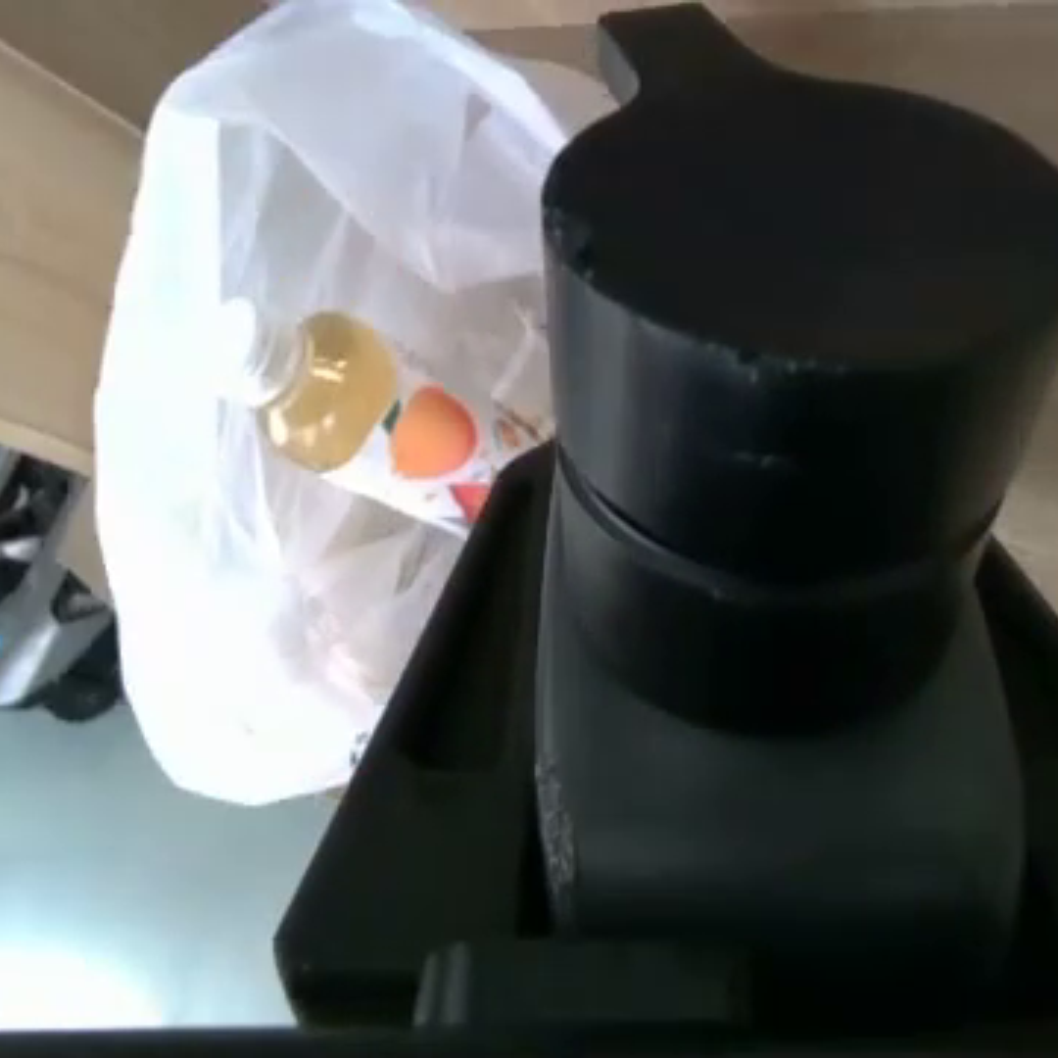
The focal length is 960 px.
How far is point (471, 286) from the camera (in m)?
0.497
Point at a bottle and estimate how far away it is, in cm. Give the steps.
Pixel: (412, 442)
Edges: (319, 471), (394, 348)
Apparent span = sqrt((394 - 319)**2 + (471 - 348)**2) = 144 px
True span ~ 5.9 cm
Depth = focal length * true span / apparent span = 960 * 5.9 / 144 = 39.3 cm
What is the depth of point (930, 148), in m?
0.069
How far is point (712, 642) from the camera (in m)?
0.068
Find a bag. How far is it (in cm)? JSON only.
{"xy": [354, 142], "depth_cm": 41.2}
